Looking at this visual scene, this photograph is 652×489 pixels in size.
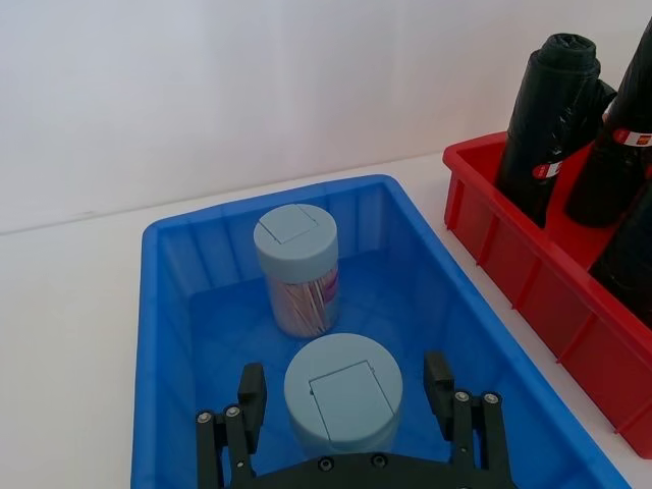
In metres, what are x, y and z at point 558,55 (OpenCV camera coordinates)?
(0.125, -0.100, 0.216)

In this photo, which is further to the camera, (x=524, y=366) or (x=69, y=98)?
(x=69, y=98)

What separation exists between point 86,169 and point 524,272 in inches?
13.91

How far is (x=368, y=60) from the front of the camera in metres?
0.353

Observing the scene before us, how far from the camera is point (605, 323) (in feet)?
0.666

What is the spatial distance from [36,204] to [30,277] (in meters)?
0.068

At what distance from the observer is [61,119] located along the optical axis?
1.009 feet

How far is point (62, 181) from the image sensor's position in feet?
1.112

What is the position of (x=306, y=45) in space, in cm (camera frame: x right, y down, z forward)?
(-1.8, -16.0, 32.9)

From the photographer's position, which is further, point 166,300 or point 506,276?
point 506,276

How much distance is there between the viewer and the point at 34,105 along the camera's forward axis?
0.969ft

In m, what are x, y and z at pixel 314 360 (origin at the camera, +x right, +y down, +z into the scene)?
(-0.006, 0.052, 0.173)

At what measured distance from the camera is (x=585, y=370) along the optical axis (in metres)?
0.236

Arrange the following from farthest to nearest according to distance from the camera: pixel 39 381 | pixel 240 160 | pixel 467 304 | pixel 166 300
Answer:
1. pixel 240 160
2. pixel 39 381
3. pixel 166 300
4. pixel 467 304

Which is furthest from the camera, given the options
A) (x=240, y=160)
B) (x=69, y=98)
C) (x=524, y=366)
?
(x=240, y=160)

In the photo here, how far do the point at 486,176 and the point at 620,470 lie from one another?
218 millimetres

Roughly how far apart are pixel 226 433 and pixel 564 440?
0.432 ft

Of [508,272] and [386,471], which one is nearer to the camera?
[386,471]

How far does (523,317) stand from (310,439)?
194mm

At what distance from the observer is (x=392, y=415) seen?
156 millimetres

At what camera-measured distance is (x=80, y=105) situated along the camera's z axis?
1.000 feet

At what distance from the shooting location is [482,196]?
0.920 ft

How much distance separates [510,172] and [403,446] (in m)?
0.185
